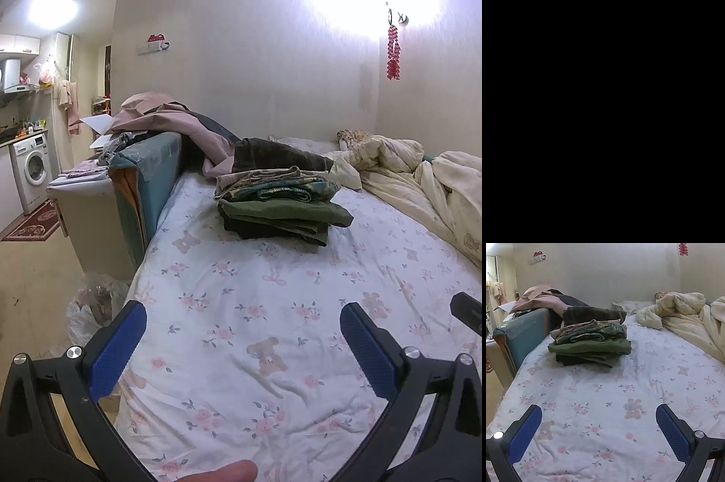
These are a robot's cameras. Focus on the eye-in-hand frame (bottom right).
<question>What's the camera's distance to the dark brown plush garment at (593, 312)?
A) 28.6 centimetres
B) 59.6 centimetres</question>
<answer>B) 59.6 centimetres</answer>
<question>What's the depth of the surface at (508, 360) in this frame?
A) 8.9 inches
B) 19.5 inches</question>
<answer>B) 19.5 inches</answer>
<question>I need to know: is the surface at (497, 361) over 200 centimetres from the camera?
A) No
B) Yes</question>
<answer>A) No</answer>
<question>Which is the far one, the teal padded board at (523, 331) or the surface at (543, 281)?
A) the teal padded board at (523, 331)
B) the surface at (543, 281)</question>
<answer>B) the surface at (543, 281)</answer>
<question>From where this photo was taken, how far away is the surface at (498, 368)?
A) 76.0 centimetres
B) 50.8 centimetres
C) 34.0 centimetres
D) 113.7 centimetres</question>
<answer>A) 76.0 centimetres</answer>
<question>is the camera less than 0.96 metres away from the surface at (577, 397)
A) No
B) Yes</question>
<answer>B) Yes</answer>
